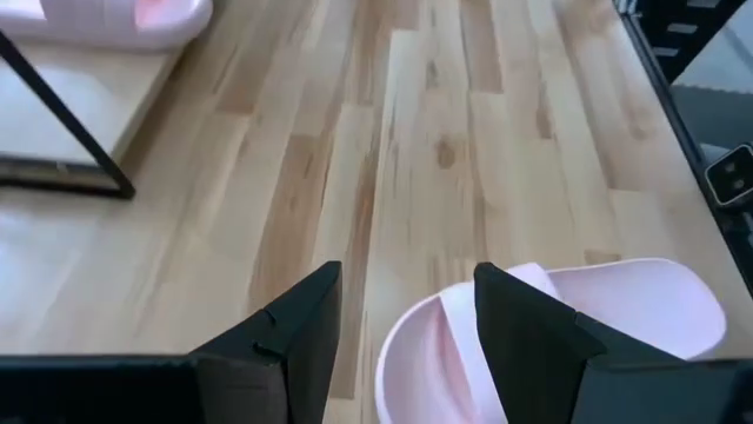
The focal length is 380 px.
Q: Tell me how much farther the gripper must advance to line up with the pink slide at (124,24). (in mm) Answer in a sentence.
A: The pink slide at (124,24) lies ahead of the gripper tips, along the gripper axis, by 272 mm.
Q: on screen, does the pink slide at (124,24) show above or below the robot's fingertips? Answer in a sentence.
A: In the picture, the pink slide at (124,24) is above the robot's fingertips.
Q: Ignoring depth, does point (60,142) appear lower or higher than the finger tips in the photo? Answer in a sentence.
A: Point (60,142) is higher in the photo.
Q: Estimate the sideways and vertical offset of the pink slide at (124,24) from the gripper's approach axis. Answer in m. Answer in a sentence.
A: Move the gripper 0.235 m to the left and 0.100 m up.
